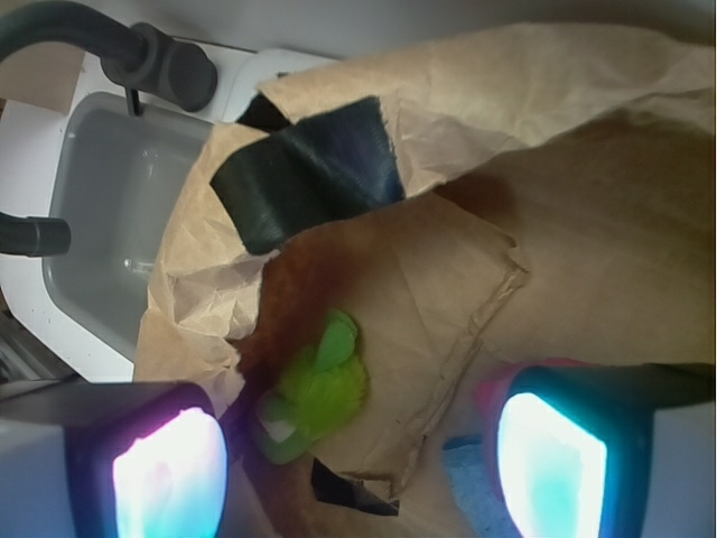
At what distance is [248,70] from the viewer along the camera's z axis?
0.716ft

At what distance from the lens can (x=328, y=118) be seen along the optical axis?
2.92 inches

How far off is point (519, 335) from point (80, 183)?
1.173ft

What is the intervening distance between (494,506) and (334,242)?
14.1cm

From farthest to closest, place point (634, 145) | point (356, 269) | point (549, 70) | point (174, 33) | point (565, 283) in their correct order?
point (174, 33) > point (356, 269) > point (565, 283) > point (634, 145) > point (549, 70)

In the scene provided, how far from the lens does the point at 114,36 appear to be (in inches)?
7.25

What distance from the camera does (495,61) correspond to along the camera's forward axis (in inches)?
2.65

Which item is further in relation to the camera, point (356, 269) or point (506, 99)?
point (356, 269)

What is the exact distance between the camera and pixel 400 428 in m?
0.175

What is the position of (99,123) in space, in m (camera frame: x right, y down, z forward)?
(-0.204, -0.127, 0.297)

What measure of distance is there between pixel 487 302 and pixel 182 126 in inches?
9.04

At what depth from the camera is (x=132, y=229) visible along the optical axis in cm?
33.7

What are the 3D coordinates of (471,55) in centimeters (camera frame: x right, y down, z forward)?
(2.5, -4.2, 6.8)

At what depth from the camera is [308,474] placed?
0.190 m

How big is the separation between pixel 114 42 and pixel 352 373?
0.703 ft

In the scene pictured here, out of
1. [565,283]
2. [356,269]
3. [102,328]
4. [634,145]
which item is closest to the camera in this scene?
[634,145]

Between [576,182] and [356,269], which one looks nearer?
[576,182]

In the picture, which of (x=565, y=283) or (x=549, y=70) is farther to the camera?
(x=565, y=283)

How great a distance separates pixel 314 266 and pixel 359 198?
0.119m

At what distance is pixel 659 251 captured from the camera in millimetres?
137

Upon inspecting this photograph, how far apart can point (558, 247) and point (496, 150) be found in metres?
0.104

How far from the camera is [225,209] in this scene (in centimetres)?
7.7

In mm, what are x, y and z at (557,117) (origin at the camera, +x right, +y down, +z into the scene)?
(40, -29, 65)
